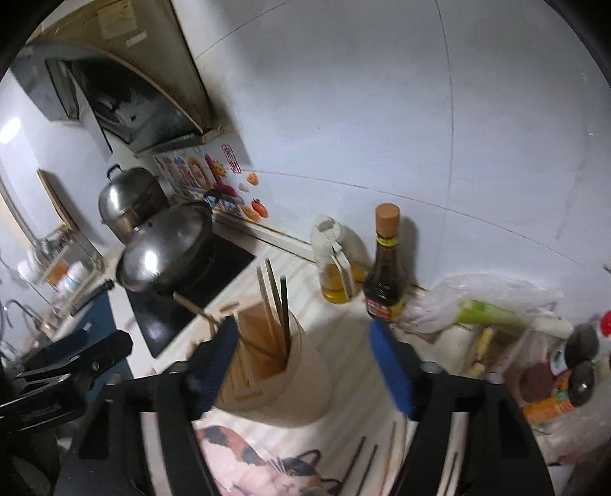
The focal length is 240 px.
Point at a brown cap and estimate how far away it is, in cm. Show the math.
Location: (387, 212)
Edges: (375, 220), (400, 220)
Apparent size = 400 - 375 = 25 px
Physical size ≈ 3.2 cm
Distance from the camera = focal length * physical size / apparent size = 240 * 3.2 / 25 = 30.7 cm
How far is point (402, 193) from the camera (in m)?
0.308
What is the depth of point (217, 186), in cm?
68.8
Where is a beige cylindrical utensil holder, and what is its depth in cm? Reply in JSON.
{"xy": [293, 396], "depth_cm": 22.8}
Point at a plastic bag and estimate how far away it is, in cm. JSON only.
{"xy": [429, 312], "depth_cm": 36.9}
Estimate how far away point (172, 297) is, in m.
0.581
